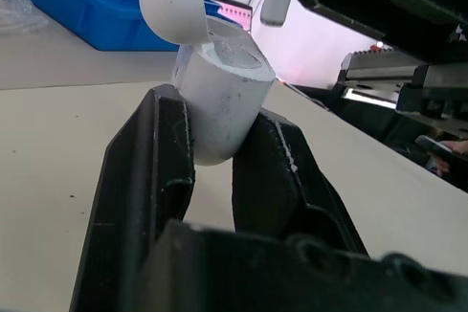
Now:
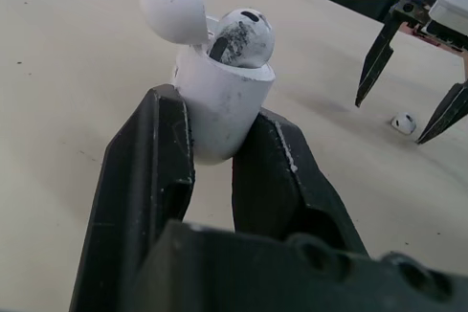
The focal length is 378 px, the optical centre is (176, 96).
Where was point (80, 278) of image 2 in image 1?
on the gripper
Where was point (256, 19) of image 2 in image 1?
moved
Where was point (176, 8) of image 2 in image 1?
moved
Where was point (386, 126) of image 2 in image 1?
hidden
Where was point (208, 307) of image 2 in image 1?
on the gripper
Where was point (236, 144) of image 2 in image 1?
on the gripper
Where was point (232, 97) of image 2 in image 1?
moved
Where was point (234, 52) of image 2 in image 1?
moved
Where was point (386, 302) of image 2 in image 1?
on the gripper
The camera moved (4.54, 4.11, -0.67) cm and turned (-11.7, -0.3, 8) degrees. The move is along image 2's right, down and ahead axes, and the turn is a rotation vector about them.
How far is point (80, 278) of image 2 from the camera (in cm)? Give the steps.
In image 1: it moves with the camera, so can't triangulate
Depth ≈ 5.8 cm
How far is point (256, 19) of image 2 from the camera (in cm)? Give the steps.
In image 1: it moved, so can't triangulate
Depth ≈ 7.8 cm
